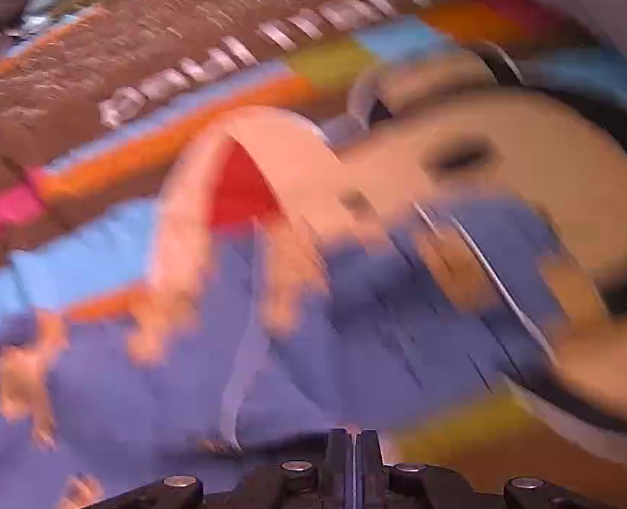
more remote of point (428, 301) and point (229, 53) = point (229, 53)
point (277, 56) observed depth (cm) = 51.8
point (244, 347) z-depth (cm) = 25.5
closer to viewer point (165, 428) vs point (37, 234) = point (165, 428)
